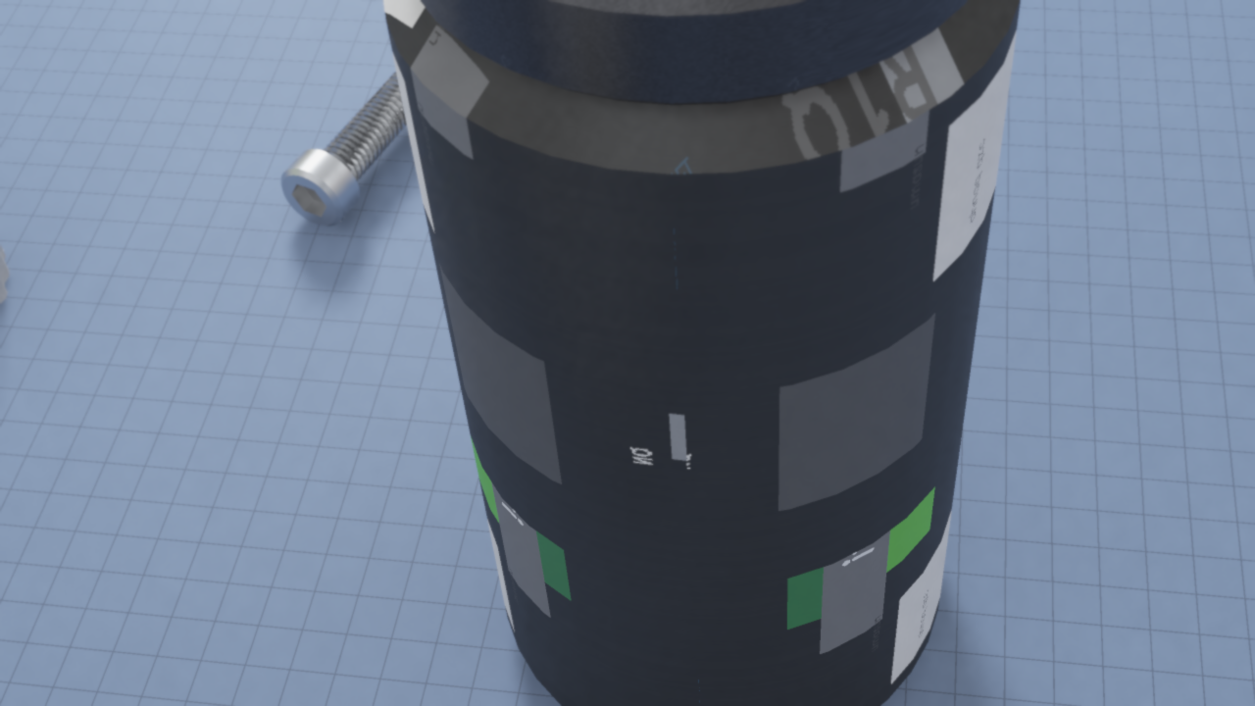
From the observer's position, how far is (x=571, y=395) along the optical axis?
0.213m

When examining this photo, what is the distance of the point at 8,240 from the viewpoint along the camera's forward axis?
37.2 centimetres

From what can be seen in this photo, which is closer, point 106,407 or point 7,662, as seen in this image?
point 7,662

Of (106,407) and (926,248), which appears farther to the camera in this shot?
(106,407)

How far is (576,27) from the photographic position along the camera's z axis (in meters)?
0.172

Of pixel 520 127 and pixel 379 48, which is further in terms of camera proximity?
pixel 379 48

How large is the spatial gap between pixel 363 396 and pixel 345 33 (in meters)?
0.115

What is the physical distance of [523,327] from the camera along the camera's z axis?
20.8cm

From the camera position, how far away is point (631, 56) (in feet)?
0.566

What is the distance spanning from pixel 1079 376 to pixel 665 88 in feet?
0.583

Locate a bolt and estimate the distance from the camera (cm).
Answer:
[344,159], 36.5 cm

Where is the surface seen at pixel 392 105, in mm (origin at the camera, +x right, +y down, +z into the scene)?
(-51, -54, 376)

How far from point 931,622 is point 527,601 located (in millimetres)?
68

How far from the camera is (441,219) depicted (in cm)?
21.0

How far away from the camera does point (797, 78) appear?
0.175 meters

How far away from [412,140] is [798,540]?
0.073 meters

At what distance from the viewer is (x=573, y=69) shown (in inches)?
6.93

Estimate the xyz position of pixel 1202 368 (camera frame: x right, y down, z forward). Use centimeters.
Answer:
(10.9, 0.3, 32.9)
